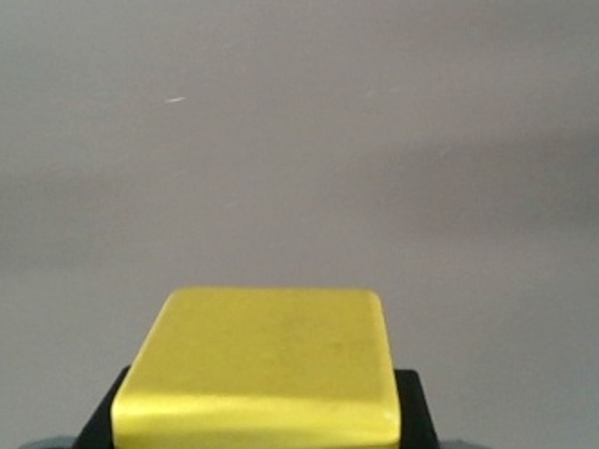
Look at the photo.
<question>What's the depth to the block near (258,413)? Report lengths in centimetres. Leave out the unit.</question>
<answer>12.4</answer>
<question>What's the depth to pixel (64,348)? Report lengths in centimetres. Leave out the unit.</question>
<answer>46.1</answer>
<question>What's the depth to pixel (504,413)? Report lengths in centimetres. Leave out the unit.</question>
<answer>47.1</answer>
<question>What's the depth to pixel (475,374)? Report lengths in centimetres. Leave out the unit.</question>
<answer>45.8</answer>
